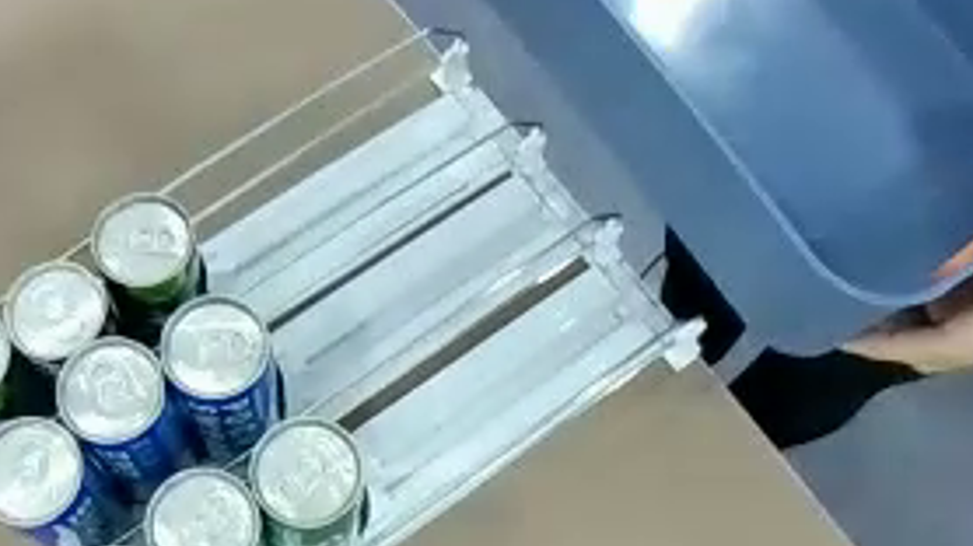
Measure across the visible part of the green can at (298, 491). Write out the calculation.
Actual size ≈ 5.1 cm
Endpoints: (253, 491), (365, 491)
Size in pixels = 365 - 253 = 112 px
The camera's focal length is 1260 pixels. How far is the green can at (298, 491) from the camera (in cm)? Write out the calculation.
Depth = focal length × actual size / size in pixels = 1260 × 5.1 / 112 = 57.4 cm
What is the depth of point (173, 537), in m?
0.555
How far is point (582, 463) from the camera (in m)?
0.720
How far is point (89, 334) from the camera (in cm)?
60.0
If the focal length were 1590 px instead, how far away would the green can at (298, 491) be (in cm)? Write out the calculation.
Depth = focal length × actual size / size in pixels = 1590 × 5.1 / 112 = 72.4 cm
